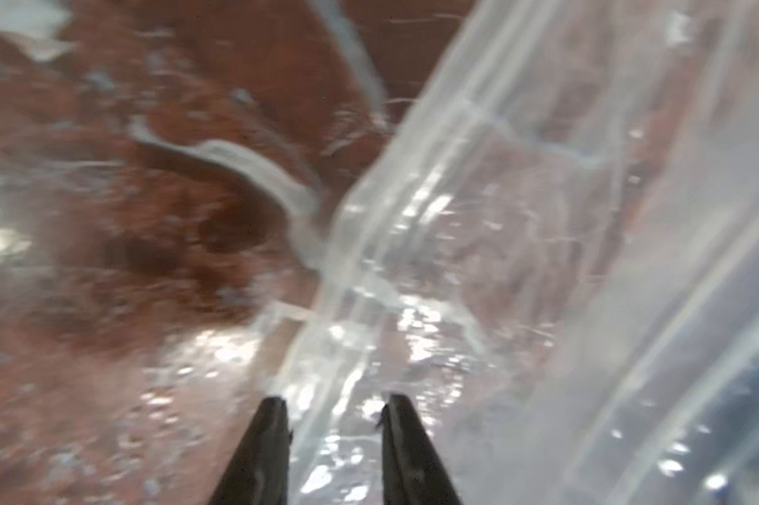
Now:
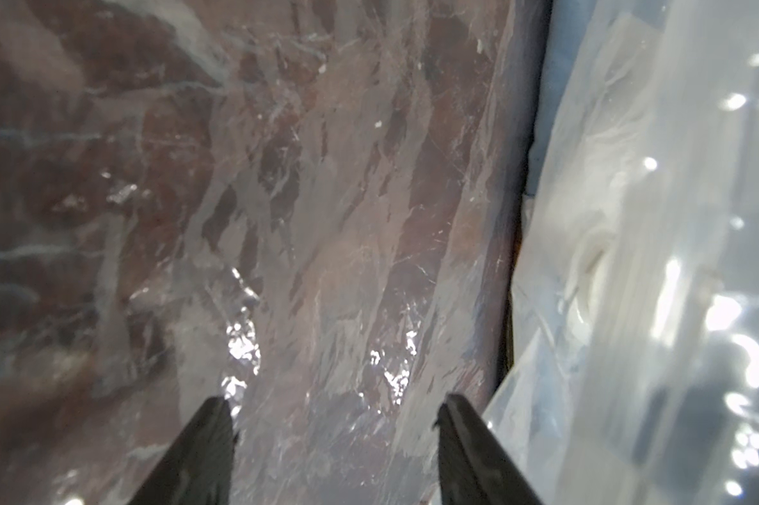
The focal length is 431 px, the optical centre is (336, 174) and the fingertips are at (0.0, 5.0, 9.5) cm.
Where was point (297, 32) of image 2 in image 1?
[536, 323]
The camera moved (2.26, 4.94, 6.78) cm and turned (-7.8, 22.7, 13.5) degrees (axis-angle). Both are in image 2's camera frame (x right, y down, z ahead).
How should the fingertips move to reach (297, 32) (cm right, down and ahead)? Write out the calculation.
Same point in image 1: (536, 323)
Lens distortion: small, but non-square pixels can throw off triangulation
Depth by eye ≈ 10.5 cm
Right of the camera ≈ -1.0 cm
Down from the camera ≈ -3.2 cm
Offset = (right, down, depth) − fingertips = (-1.0, -3.2, 10.5) − (0.0, 5.0, 9.5) = (-1.0, -8.2, 1.0) cm
Between the fingers? no
